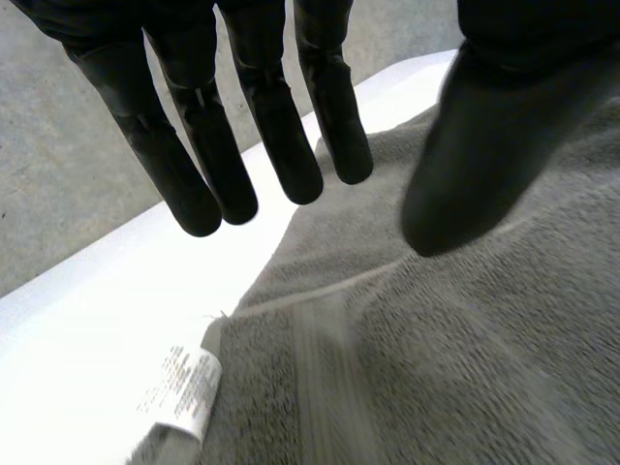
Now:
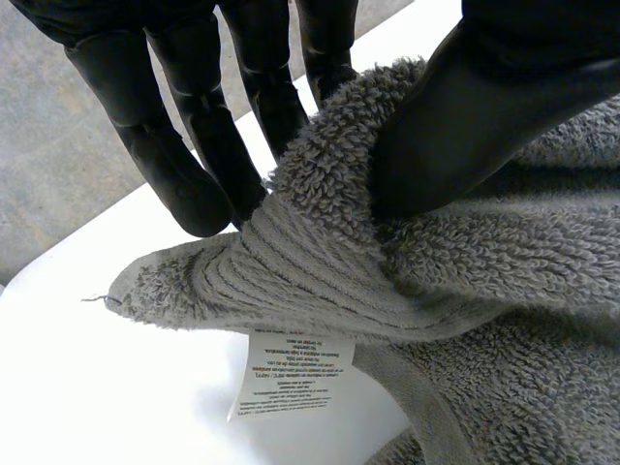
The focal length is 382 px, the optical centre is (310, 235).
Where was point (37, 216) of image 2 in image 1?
out of view
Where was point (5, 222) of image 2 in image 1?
out of view
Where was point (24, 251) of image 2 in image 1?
out of view
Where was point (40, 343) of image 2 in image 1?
out of view
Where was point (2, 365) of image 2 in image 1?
out of view
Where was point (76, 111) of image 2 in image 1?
out of view
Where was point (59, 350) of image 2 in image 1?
out of view
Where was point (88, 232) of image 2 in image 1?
out of view
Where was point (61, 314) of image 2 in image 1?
out of view
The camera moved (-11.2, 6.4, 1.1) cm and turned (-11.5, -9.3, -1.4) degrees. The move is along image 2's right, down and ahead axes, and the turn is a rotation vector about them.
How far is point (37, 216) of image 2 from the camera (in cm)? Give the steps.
Match in image 1: out of view, so can't triangulate
Depth by eye ≈ 56.6 cm
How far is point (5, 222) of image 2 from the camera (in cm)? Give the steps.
Match in image 1: out of view, so can't triangulate
Depth by eye ≈ 55.0 cm
